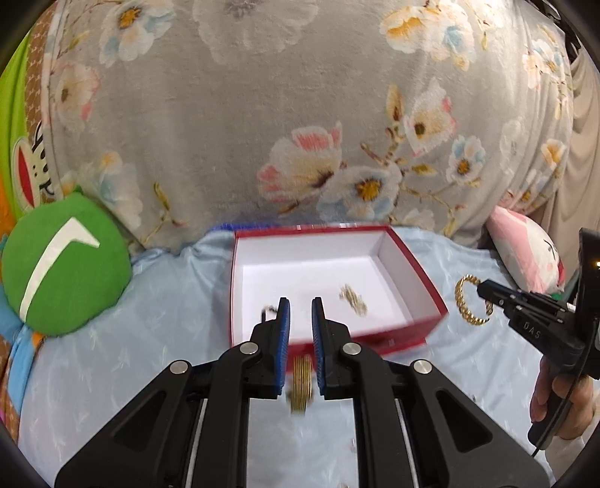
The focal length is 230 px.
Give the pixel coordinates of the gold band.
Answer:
[302,387]

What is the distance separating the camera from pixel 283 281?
0.459 meters

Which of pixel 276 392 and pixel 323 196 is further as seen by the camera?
pixel 323 196

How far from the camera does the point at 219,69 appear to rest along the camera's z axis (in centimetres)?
29.8

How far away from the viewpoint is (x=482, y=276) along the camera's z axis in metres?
0.519

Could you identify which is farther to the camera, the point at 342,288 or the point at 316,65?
the point at 342,288

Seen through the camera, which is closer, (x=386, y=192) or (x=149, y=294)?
(x=149, y=294)

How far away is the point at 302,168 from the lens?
0.468 metres

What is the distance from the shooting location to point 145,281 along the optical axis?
1.377 ft

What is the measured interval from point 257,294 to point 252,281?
35 millimetres

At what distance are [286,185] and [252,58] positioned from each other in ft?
0.903

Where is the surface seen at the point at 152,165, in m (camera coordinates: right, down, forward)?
(-0.296, -0.157, 0.379)

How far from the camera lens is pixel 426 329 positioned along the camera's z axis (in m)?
0.309

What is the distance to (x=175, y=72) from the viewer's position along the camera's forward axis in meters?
0.278

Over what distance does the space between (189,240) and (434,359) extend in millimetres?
579

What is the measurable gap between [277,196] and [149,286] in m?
0.347

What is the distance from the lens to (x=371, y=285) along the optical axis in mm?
460

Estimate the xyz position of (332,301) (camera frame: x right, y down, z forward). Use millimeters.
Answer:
(61, 110, 423)
